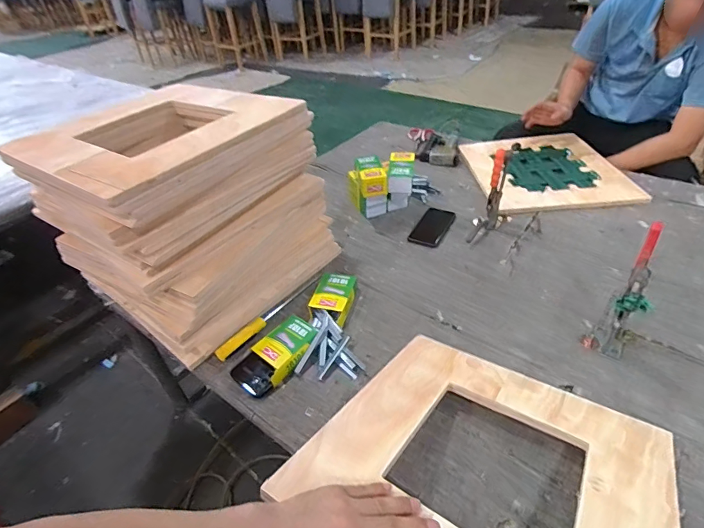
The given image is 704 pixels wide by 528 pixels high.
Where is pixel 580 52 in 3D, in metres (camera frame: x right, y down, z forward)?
(0.774, -0.717, 1.418)

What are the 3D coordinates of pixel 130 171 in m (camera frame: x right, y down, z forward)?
(-0.328, -0.138, 0.621)

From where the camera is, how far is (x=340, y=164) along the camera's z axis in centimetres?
144.3

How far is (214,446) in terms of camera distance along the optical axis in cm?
120.7

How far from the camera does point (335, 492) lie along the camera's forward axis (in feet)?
1.385

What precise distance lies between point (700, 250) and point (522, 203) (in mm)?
396

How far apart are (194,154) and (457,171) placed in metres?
0.878

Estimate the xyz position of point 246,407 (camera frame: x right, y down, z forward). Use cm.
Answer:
(-18.0, 24.6, 71.8)

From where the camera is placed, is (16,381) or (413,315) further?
(16,381)

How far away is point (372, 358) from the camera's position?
2.541ft

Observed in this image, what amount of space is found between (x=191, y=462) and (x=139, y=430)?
0.224 meters

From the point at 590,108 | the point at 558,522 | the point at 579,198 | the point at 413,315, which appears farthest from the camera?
the point at 590,108

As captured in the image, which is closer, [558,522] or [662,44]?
[558,522]

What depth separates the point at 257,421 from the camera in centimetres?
69.2

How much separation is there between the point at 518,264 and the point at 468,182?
395 millimetres

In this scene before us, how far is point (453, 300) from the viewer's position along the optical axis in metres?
0.876

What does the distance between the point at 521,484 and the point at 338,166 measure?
3.619 feet

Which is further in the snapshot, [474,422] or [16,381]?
[16,381]

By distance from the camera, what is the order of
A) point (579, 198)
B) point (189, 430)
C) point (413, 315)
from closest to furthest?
point (413, 315) → point (579, 198) → point (189, 430)

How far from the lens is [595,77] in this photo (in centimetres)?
141.8

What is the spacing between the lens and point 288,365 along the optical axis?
0.753m

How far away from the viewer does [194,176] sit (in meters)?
0.680

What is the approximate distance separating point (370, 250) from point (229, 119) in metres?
0.446
